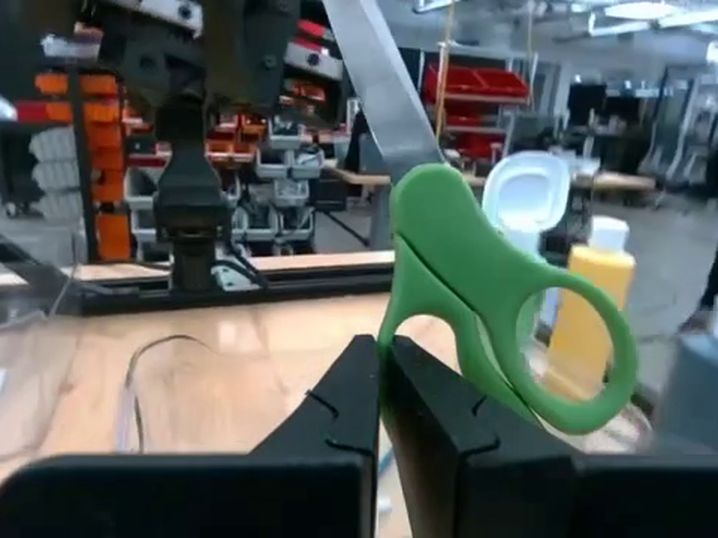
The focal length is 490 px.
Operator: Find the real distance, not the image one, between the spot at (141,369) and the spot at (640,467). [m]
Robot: 0.49 m.
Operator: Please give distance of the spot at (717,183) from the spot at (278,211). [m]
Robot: 5.02 m.
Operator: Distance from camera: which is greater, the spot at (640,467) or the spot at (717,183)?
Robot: The spot at (717,183).
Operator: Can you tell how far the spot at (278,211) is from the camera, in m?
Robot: 2.28 m.
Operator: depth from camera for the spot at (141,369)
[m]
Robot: 0.45 m.
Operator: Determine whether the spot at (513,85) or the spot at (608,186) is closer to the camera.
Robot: The spot at (608,186).
